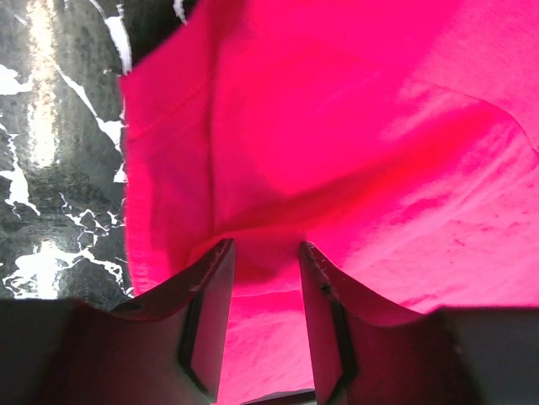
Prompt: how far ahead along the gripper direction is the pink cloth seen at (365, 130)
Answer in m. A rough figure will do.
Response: around 0.04 m

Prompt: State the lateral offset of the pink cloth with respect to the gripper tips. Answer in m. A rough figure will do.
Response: right 0.04 m

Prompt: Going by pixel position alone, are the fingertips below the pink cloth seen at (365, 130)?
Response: yes

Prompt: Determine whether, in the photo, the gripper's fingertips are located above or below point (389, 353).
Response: above

